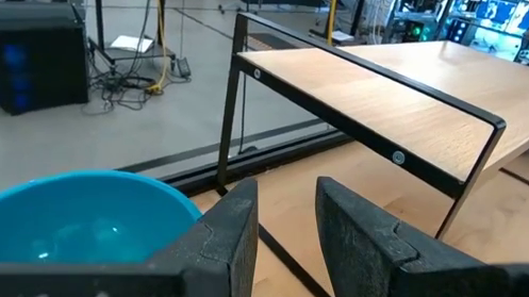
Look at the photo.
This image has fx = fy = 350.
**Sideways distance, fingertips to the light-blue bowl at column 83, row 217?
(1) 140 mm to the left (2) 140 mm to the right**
(1) 140 mm to the left

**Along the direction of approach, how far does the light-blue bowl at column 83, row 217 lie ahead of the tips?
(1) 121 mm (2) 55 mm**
(1) 121 mm

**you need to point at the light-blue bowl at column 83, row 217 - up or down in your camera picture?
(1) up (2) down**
(2) down

